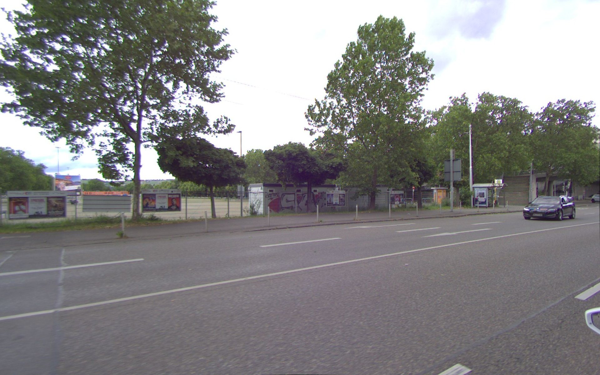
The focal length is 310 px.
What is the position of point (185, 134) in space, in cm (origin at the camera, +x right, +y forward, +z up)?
(-659, 1733, 298)

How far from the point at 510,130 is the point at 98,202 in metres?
52.6

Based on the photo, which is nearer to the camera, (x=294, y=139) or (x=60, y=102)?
(x=60, y=102)

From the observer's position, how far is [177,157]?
15932 mm

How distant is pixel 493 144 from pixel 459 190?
2022cm

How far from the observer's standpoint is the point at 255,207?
64.9 feet

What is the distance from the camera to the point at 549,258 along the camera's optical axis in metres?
6.68

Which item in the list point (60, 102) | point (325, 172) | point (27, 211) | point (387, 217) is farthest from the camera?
point (325, 172)

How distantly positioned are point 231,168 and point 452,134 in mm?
40828

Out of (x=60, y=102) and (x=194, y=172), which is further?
(x=194, y=172)

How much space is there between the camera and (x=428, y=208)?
2578cm

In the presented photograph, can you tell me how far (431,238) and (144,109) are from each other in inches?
646

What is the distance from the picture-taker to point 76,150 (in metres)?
15.7

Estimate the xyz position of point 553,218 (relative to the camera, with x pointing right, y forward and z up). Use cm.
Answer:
(1383, 1695, -154)

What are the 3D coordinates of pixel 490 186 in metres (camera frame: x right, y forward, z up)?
(23.18, 37.95, 0.38)

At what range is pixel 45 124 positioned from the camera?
1452cm

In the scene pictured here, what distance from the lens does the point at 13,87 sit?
452 inches

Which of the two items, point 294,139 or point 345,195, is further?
point 345,195

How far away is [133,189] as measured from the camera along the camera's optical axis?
15.0 meters

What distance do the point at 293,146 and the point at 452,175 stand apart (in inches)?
605

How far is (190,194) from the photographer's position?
17.5 meters

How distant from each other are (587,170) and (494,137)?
19.6 meters

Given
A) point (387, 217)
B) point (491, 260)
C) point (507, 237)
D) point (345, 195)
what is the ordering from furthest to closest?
1. point (345, 195)
2. point (387, 217)
3. point (507, 237)
4. point (491, 260)
